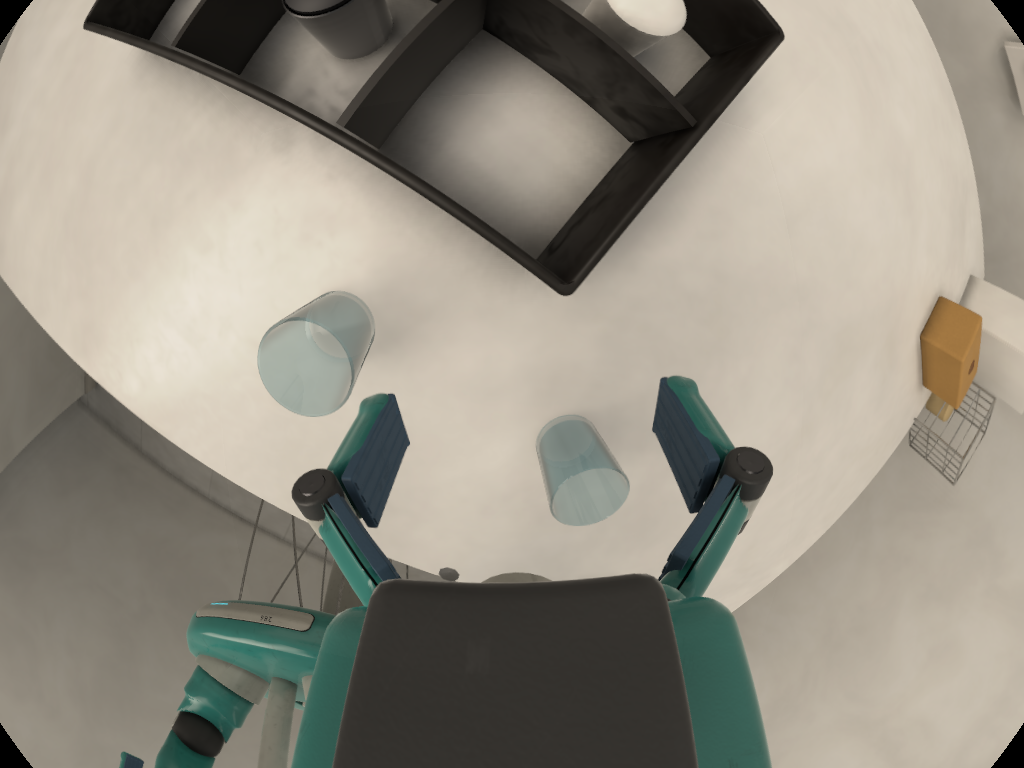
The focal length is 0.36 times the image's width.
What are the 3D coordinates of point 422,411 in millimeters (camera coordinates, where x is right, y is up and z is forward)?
(-89, -27, 359)

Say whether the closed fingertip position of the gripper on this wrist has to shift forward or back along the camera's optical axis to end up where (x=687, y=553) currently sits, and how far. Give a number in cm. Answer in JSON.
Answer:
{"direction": "back", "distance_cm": 6.9}

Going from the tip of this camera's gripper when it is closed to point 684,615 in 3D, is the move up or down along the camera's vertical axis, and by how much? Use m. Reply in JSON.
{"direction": "down", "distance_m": 0.025}

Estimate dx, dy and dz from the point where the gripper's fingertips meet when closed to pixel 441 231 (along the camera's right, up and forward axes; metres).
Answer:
(-0.064, 0.136, 0.148)

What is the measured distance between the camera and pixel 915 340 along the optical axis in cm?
43.7

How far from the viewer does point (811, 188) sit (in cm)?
29.1

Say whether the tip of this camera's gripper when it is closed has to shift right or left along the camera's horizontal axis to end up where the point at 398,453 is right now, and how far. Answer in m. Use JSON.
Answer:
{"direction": "left", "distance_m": 0.048}

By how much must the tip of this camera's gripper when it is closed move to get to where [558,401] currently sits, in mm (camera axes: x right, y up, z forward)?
(41, -8, 239)

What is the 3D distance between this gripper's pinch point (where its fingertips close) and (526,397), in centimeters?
23.2

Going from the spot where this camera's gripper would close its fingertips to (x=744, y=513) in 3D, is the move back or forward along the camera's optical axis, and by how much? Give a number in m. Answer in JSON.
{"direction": "back", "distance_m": 0.054}

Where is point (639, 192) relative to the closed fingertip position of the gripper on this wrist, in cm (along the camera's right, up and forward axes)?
(7.3, 12.9, 6.3)

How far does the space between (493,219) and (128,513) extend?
193.7 centimetres

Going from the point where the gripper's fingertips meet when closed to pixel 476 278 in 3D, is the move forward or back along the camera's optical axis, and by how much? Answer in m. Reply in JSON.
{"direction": "forward", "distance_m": 0.171}

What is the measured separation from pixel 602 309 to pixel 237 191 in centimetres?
35.8

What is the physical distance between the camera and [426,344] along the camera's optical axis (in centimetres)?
32.8

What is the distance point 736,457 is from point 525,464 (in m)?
0.331

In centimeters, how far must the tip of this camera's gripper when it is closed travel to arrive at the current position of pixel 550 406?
24.3

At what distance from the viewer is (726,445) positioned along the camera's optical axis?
0.093 metres

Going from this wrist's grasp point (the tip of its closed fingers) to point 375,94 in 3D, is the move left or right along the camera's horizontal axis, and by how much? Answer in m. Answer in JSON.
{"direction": "left", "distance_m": 0.085}

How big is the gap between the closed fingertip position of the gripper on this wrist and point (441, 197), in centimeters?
13.1
